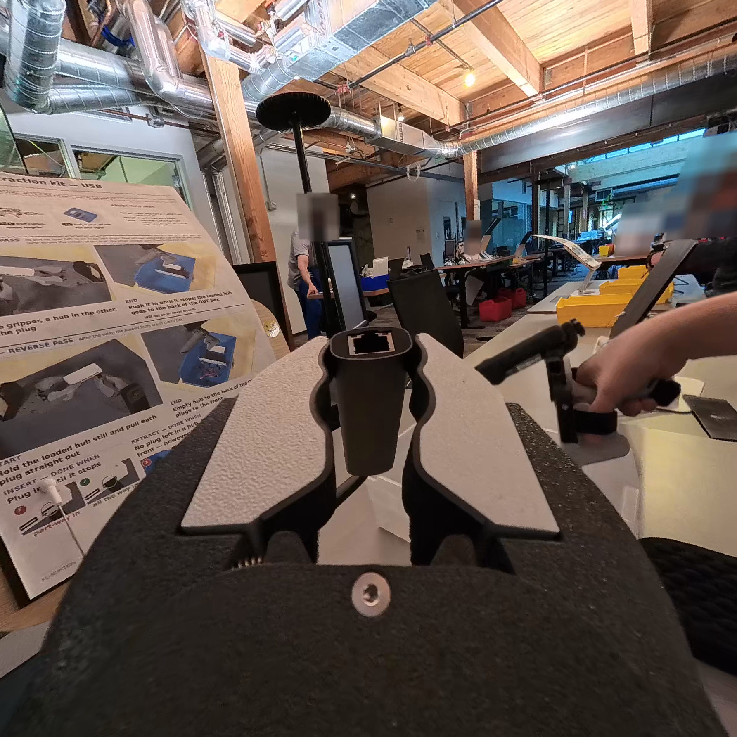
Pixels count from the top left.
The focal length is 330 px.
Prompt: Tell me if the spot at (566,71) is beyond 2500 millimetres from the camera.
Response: yep

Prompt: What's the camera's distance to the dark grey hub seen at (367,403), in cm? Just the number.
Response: 13.4

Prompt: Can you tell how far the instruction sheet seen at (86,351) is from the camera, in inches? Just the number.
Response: 12.9

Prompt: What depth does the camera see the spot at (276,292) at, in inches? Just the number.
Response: 38.5

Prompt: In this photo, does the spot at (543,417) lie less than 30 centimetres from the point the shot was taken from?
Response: nope

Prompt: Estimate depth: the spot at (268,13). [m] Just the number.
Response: 2.384

